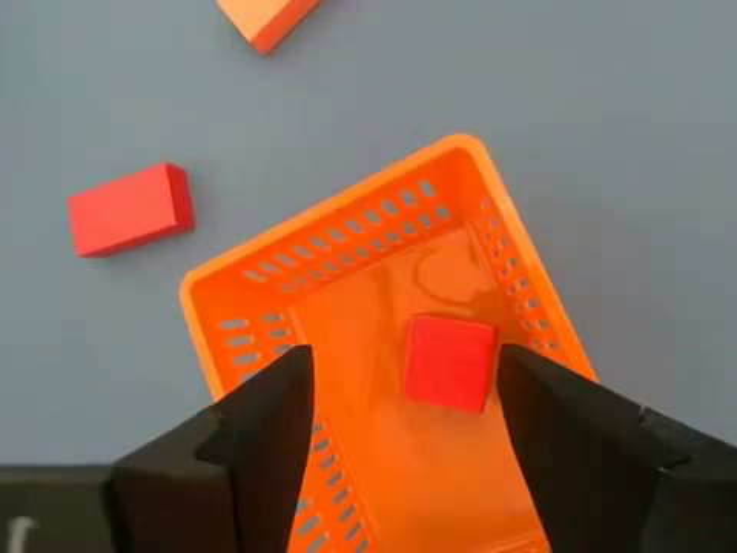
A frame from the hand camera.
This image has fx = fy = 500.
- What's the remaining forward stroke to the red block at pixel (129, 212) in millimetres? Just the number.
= 129
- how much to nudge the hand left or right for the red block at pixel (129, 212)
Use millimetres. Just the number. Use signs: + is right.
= -117
